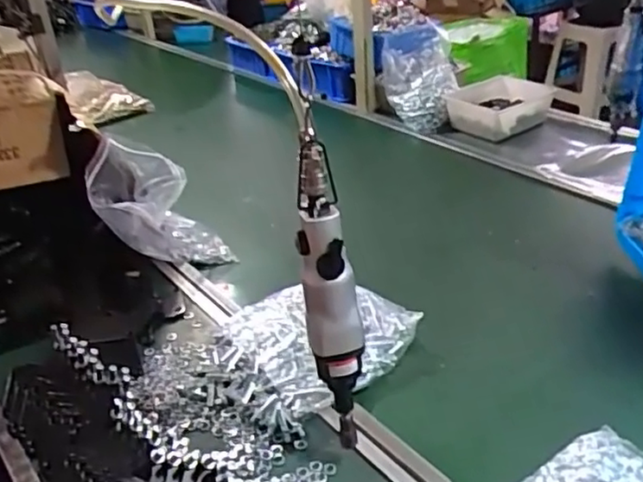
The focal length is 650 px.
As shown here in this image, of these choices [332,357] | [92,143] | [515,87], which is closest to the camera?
[332,357]

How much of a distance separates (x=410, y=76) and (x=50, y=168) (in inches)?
32.49

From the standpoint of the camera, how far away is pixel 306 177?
20.41 inches

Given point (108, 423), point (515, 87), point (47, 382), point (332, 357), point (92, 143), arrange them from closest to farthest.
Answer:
point (332, 357) < point (108, 423) < point (47, 382) < point (92, 143) < point (515, 87)

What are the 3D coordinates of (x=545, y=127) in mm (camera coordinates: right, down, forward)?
(471, -239, 1366)

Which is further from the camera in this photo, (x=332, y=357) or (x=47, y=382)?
(x=47, y=382)

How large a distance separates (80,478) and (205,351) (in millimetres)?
214

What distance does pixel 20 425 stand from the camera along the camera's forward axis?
722 millimetres

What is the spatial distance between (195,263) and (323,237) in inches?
19.98

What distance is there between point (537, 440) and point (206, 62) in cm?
172.2

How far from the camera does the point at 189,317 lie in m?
0.879

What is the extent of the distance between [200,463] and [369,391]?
0.696ft

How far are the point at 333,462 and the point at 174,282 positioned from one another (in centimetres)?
40.9

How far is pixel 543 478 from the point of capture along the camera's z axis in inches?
22.79

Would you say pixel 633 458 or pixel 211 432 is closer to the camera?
pixel 633 458

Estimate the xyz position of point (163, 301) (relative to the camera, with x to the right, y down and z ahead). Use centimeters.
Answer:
(-22.0, 8.5, 90.6)

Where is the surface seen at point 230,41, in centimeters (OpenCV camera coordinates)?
(-28.0, -61.5, 200.0)

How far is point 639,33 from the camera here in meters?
0.954

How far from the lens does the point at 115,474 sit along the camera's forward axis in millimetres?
630

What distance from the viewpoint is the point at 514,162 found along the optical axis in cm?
121.0

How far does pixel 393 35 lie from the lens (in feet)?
4.903

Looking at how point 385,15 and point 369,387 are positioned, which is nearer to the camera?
point 369,387

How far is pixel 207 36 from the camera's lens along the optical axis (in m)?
2.241
